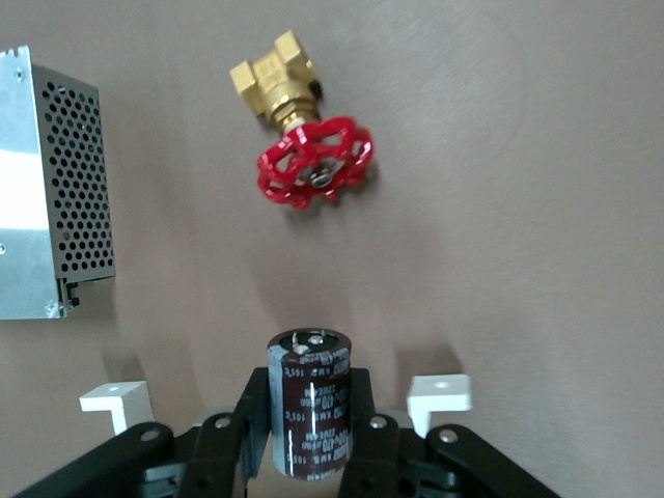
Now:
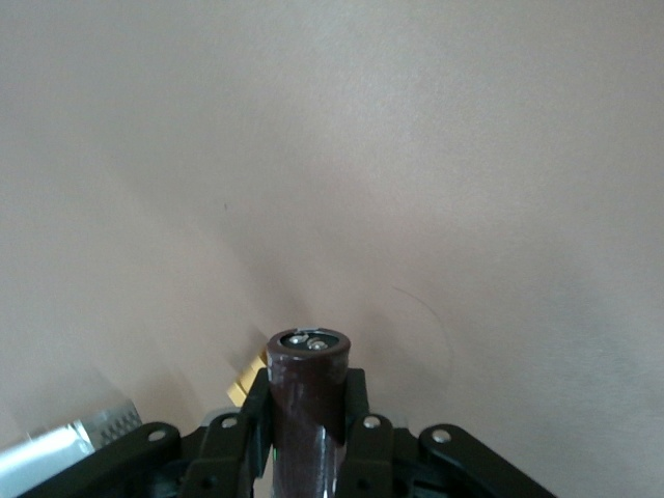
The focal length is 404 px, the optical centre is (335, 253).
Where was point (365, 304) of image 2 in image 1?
[440, 21]
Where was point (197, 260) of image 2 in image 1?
out of view
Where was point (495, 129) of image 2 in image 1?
out of view
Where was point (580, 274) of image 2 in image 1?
out of view
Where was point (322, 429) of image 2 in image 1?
moved
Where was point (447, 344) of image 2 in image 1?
[522, 100]
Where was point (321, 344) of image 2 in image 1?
moved
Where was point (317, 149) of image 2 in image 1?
out of view
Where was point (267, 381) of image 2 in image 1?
on the gripper
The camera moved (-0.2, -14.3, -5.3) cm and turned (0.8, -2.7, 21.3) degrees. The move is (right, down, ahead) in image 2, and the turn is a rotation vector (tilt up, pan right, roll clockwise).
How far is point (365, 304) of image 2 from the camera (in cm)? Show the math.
Match in image 1: (440, 21)
Lens distortion: small
Corrected for the turn = (440, 21) rotated by (-0.8, 2.7, -21.3) degrees = (368, 1)
Shift in y = 1 − 304 = -303 px
Pixels from centre = 1 − 253 = -252 px
Depth = (focal length × move down − pixels from centre × move ahead) / shift = (404 × (-14.3) − (-252) × (-5.3)) / (-303) = (-5777.2 − 1335.6) / (-303) = -7112.8 / (-303) = 23.5 cm
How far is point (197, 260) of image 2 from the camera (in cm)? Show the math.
Match in image 1: out of view, so can't triangulate
Estimated depth ≈ 25.3 cm
